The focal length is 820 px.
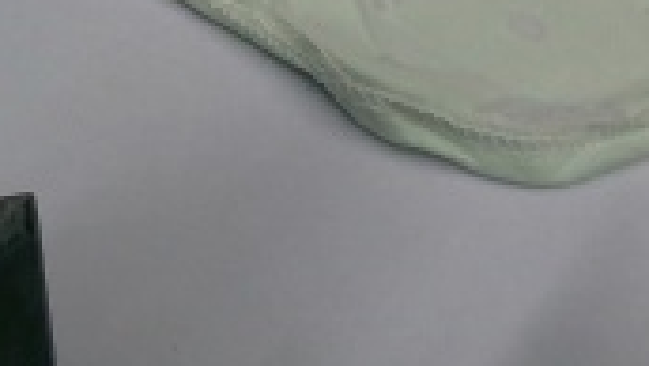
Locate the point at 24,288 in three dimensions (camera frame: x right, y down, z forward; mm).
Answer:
(-30, 11, 85)

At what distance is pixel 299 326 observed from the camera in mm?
140

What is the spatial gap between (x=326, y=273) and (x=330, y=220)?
0.011 meters

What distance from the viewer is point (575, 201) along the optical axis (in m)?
0.158

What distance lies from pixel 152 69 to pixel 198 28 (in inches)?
0.56

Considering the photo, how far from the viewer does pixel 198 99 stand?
0.538ft

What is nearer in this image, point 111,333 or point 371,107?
point 111,333

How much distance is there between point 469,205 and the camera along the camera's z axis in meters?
0.155

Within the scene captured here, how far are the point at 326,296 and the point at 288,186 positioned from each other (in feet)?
0.076

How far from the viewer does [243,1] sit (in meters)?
0.172

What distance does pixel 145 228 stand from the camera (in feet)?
0.486

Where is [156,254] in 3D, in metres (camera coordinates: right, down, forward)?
(-0.029, 0.013, 0.146)

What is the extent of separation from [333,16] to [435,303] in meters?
0.065

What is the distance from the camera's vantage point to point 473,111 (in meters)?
0.158

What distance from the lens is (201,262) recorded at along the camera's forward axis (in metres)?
0.146

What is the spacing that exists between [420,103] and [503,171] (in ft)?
0.068

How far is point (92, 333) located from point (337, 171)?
53mm

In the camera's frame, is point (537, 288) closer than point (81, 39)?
Yes

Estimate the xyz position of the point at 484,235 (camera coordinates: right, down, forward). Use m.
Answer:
(0.030, 0.010, 0.152)

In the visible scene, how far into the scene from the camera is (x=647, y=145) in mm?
163
